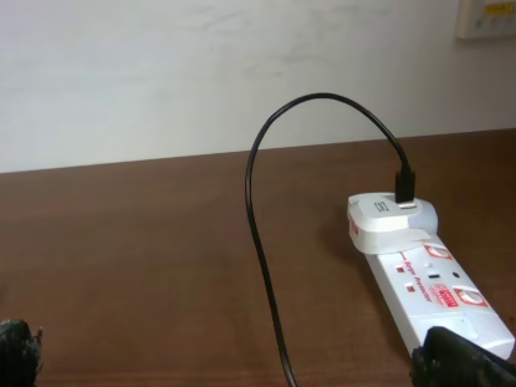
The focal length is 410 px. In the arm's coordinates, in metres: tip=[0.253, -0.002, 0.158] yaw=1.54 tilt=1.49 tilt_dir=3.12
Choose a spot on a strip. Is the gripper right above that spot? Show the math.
Strip: at (439, 290)
Spot straight below the gripper: below the image
Offset right in the image ≈ 0.141 m
Offset up in the image ≈ 0.161 m
Image right, in the arm's axes = (cos(yaw), sin(yaw)) = (cos(1.54), sin(1.54)) = (0.031, 1.000)
Image up, in the arm's axes = (-sin(yaw), cos(yaw)) = (-1.000, 0.031)
Move = offset right × image right + offset up × image up = 0.141 × (0.031, 1.000) + 0.161 × (-1.000, 0.031) = (-0.157, 0.146) m
Target = tip + move = (0.253, -0.002) + (-0.157, 0.146) = (0.096, 0.144) m
Distance to move = √((-0.157)² + 0.146²) = 0.214 m
Lined up (within 0.02 m)? 0.214 ≥ 0.02, so no
